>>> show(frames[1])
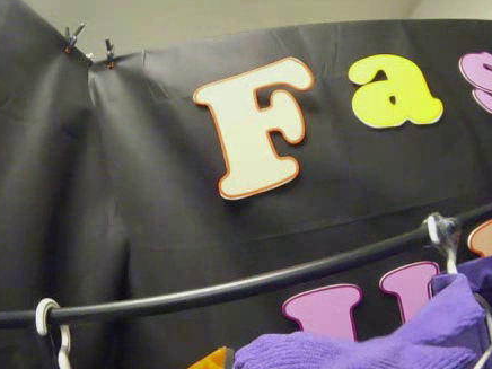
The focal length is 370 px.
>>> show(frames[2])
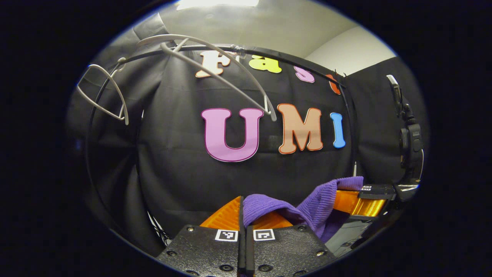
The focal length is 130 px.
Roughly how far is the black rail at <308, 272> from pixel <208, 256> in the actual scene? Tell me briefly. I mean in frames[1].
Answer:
Looks like 39.5 cm.
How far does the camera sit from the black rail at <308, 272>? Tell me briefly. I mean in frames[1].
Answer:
Somewhere near 26.1 cm.
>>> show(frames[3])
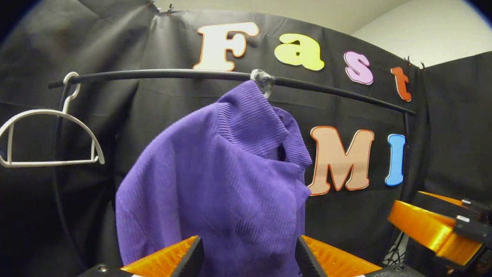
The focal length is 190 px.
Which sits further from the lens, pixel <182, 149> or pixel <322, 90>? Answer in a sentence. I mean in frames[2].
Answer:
That would be pixel <322, 90>.
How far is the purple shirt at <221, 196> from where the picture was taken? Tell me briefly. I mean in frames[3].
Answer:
About 17.5 cm from the camera.
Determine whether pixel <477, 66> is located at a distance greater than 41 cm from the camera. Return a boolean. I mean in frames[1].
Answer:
true
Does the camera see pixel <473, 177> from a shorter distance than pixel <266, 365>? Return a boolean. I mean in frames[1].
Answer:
false
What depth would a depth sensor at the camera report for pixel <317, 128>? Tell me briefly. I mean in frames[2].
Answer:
61.5 cm or so.
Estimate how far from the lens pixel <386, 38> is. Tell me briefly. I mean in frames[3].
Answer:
About 114.4 cm from the camera.
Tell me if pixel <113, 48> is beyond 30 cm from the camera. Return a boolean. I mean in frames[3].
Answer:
true
